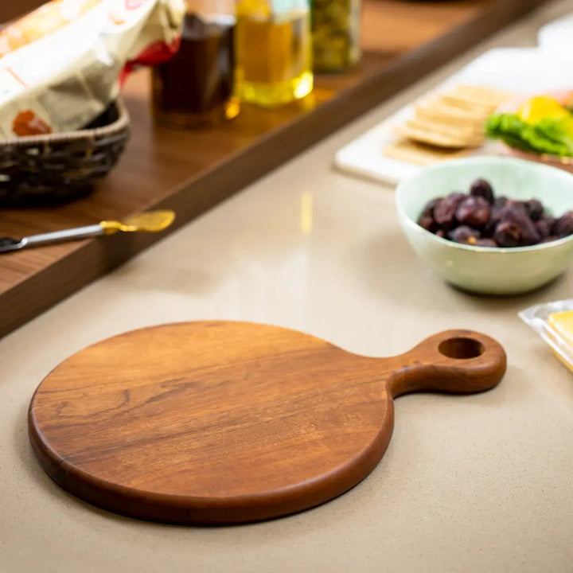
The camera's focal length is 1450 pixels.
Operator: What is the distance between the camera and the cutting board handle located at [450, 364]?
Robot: 0.950 m
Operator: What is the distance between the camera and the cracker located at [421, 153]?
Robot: 1.245 m
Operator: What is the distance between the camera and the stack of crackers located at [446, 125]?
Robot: 1.250 m
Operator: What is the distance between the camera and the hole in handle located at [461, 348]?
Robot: 0.979 m
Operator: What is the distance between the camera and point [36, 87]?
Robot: 1.041 m
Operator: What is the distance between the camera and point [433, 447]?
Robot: 0.918 m
